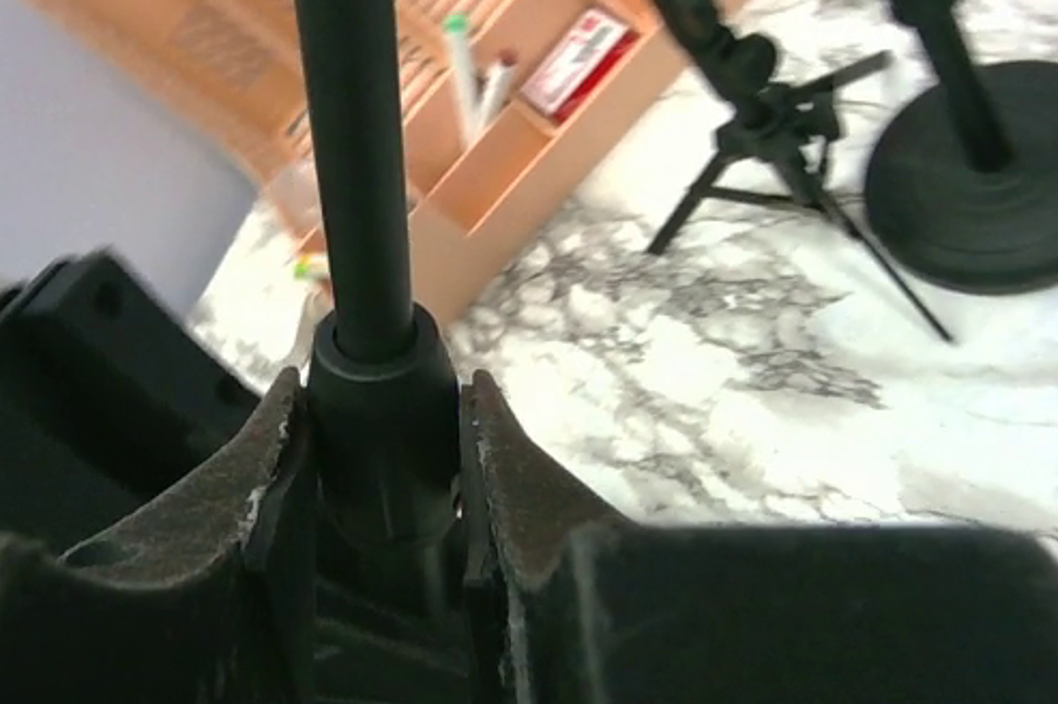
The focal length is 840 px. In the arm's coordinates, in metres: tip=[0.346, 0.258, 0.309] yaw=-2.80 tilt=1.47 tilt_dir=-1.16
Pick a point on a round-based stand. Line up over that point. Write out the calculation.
Round-based stand: at (990, 168)
Where the gripper would land: (853, 635)
Gap right in the image ~ 0.113 m
Gap up in the image ~ 0.171 m
Image right, in the arm's axes = (cos(yaw), sin(yaw)) = (cos(-2.80), sin(-2.80)) = (-0.942, -0.335)
Image up, in the arm's axes = (-sin(yaw), cos(yaw)) = (0.335, -0.942)
Move = gap right * image right + gap up * image up = 0.113 * (-0.942, -0.335) + 0.171 * (0.335, -0.942) = (-0.049, -0.199) m
New position = tip + move = (0.346, 0.258) + (-0.049, -0.199) = (0.297, 0.059) m
Length of the move = sqrt((-0.049)**2 + (-0.199)**2) = 0.205 m
Lined up already (within 0.02 m)? 0.205 >= 0.02, so no
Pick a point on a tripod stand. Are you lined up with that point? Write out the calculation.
Tripod stand: at (777, 142)
Where the gripper would land: (853, 635)
Gap right in the image ~ 0.042 m (as if seen from straight overhead; perspective puts the point's pixel left of the landing spot)
Gap up in the image ~ 0.179 m
Image right, in the arm's axes = (cos(yaw), sin(yaw)) = (cos(-2.80), sin(-2.80)) = (-0.942, -0.335)
Image up, in the arm's axes = (-sin(yaw), cos(yaw)) = (0.335, -0.942)
Move = gap right * image right + gap up * image up = 0.042 * (-0.942, -0.335) + 0.179 * (0.335, -0.942) = (0.020, -0.183) m
New position = tip + move = (0.346, 0.258) + (0.020, -0.183) = (0.366, 0.075) m
Length of the move = sqrt(0.020**2 + (-0.183)**2) = 0.184 m
Lined up (within 0.02 m)? 0.184 >= 0.02, so no
